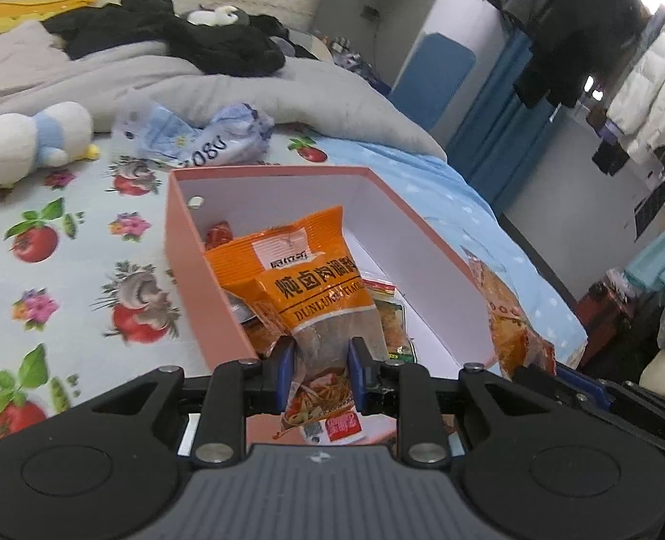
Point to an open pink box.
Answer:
[188,248]

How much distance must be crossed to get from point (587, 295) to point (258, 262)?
68.60 inches

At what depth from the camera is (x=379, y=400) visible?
102 mm

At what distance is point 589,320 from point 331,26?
211.6 centimetres

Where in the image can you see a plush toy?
[18,142]

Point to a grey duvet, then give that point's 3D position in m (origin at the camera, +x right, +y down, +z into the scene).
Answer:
(226,78), at (-0.235, -0.425, 0.700)

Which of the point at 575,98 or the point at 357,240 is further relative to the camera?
the point at 575,98

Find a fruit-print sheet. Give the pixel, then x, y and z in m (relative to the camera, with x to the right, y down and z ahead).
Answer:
(57, 272), at (-0.327, 0.005, 0.339)

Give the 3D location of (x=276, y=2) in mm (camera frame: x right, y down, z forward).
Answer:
(-288, -1437, 1534)

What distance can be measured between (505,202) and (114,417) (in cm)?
255.3

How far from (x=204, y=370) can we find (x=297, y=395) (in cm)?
24.5

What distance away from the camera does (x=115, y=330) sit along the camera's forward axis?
33.1 cm

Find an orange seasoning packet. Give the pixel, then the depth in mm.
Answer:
[307, 277], 150 mm

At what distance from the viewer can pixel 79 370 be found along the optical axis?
11.07 inches

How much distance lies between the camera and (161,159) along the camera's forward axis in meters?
0.528

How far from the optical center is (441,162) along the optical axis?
0.984 m

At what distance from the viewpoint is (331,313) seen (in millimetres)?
146

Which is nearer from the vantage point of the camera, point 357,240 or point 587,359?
point 357,240

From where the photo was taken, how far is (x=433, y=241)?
0.470 metres

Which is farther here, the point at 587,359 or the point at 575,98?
the point at 587,359

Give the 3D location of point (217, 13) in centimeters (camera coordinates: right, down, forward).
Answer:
(-47.3, -106.9, 117.4)

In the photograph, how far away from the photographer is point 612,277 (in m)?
1.363
